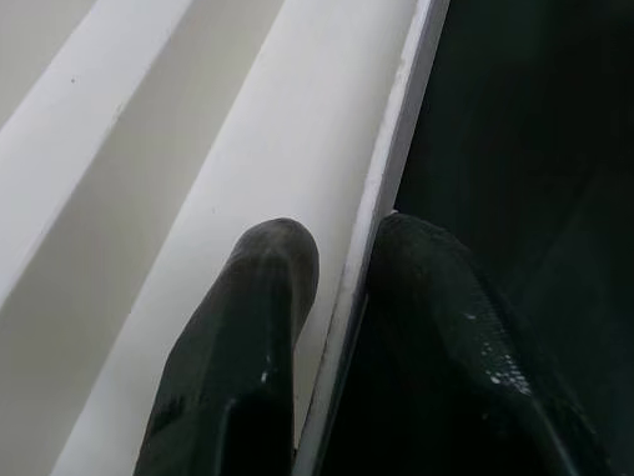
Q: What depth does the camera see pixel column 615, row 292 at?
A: approximately 11.3 cm
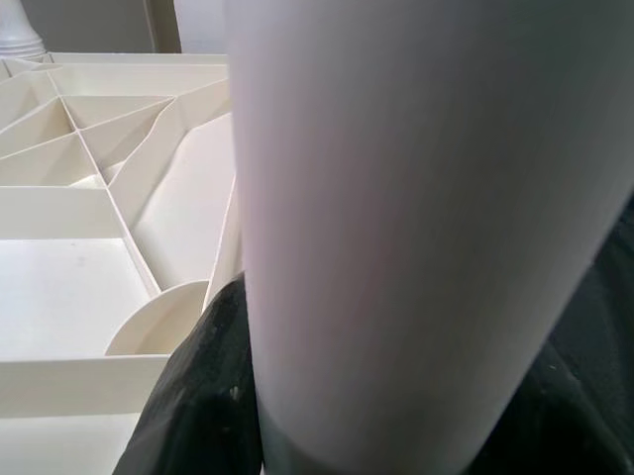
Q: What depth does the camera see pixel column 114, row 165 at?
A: approximately 30.0 cm
